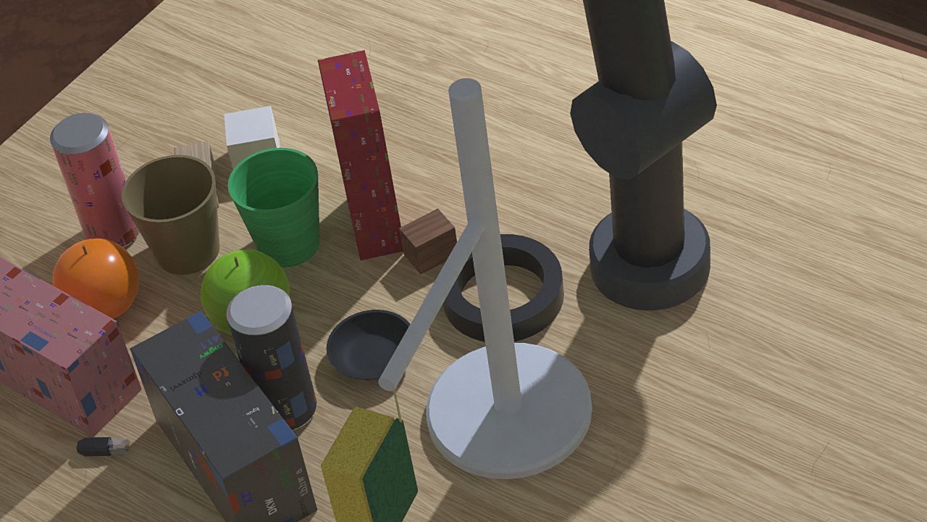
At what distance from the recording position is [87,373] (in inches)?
60.93

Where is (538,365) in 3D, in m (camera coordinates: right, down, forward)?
(0.063, 0.089, 1.573)

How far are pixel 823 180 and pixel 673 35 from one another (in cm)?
25.2

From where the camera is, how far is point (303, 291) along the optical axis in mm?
1680

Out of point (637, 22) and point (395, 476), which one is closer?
point (395, 476)

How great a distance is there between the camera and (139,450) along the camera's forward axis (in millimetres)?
1573

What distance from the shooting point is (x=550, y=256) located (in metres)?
1.644

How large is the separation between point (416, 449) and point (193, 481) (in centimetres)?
18.8

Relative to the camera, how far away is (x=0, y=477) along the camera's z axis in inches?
61.78

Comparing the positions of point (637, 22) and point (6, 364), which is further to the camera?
point (6, 364)

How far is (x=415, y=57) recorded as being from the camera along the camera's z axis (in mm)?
1884

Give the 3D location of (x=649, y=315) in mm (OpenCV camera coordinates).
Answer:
(162, 48, 1617)

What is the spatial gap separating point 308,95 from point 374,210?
25.1 cm

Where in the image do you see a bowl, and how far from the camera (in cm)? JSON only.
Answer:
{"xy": [366, 343], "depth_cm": 162.4}

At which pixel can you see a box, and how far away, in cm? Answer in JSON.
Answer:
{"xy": [362, 154], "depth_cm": 160.4}

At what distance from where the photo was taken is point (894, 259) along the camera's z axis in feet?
5.354

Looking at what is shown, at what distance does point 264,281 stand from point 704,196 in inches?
16.30

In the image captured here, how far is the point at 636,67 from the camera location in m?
1.452

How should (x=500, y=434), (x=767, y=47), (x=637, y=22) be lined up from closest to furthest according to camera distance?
(x=637, y=22)
(x=500, y=434)
(x=767, y=47)
